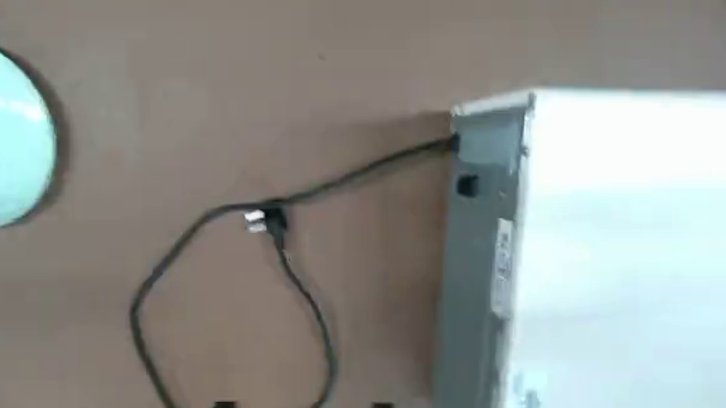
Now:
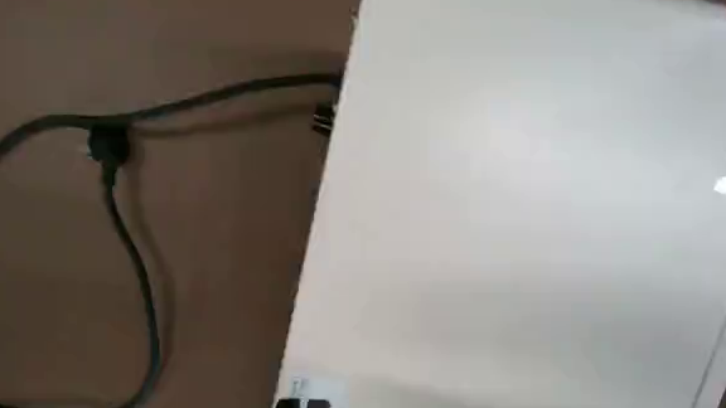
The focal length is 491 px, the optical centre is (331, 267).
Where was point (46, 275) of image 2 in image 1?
[234, 325]
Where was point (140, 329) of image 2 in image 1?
[313, 351]
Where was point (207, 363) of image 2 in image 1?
[369, 366]
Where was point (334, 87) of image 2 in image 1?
[436, 139]
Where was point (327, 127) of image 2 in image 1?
[436, 172]
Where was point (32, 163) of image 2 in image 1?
[211, 243]
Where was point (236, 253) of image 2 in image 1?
[379, 280]
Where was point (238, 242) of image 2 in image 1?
[380, 271]
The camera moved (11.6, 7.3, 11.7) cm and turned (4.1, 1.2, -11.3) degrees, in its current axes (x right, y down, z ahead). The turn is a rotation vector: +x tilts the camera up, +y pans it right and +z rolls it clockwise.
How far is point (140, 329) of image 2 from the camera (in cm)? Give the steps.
Same point in image 1: (313, 351)
Lens distortion: small
Corrected for the turn = (313, 351) rotated by (-4.1, -1.2, 11.3) degrees = (283, 381)
Parallax in x = 283 - 140 = 143 px
Pixels from centre = 283 - 331 = -48 px
Depth = (focal length * move right - pixels from centre * move ahead) / parallax = (491 * 11.6 - (-48) * 11.7) / 143 = (5695.6 - (-561.6)) / 143 = 6257.2 / 143 = 43.8 cm
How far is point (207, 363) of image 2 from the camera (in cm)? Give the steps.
Same point in image 1: (369, 366)
Lens distortion: small
Corrected for the turn = (369, 366) rotated by (-4.1, -1.2, 11.3) degrees = (335, 407)
Parallax in x = 335 - 207 = 128 px
Pixels from centre = 335 - 331 = 4 px
Depth = (focal length * move right - pixels from centre * move ahead) / parallax = (491 * 11.6 - 4 * 11.7) / 128 = (5695.6 - 46.8) / 128 = 5648.8 / 128 = 44.1 cm
